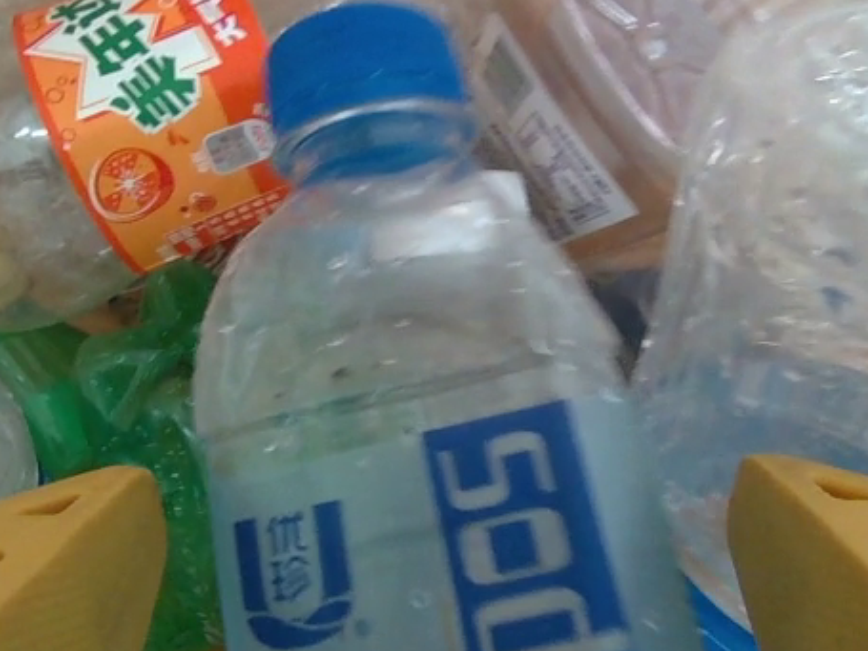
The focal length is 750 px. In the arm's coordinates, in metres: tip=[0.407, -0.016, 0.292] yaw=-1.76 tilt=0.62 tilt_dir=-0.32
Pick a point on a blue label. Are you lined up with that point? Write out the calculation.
Blue label: pixel (540, 608)
Going straight down, the gripper lands at: (439, 491)
Error right in the image ≈ 0.010 m
Error up in the image ≈ -0.010 m
Image right, in the arm's axes = (cos(yaw), sin(yaw)) = (cos(-1.76), sin(-1.76)) = (-0.188, -0.982)
Image up, in the arm's axes = (-sin(yaw), cos(yaw)) = (0.982, -0.188)
Move = error right × image right + error up × image up = 0.010 × (-0.188, -0.982) + (-0.010) × (0.982, -0.188) = (-0.012, -0.008) m
New position = tip + move = (0.407, -0.016) + (-0.012, -0.008) = (0.395, -0.024) m
Length of the move = √((-0.012)² + (-0.008)²) = 0.014 m
Lined up (within 0.02 m)? 0.014 < 0.02, so yes
